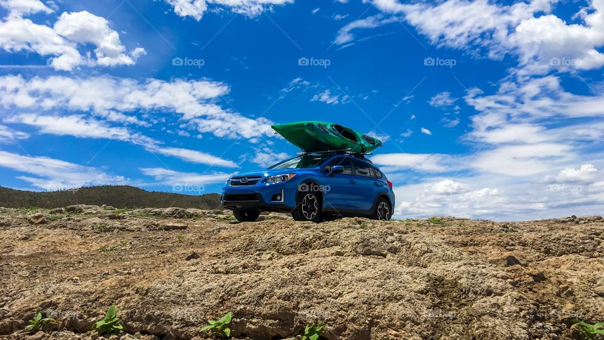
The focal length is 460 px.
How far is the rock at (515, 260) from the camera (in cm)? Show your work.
Edge pixels: (505, 264), (524, 263)
True span ≈ 20.3 cm
Span in the image = √((524 - 505)² + (264 - 263)²) = 19 px
Distance from the camera = focal length · true span / span in the image = 460 · 20.3 / 19 = 491.5 cm
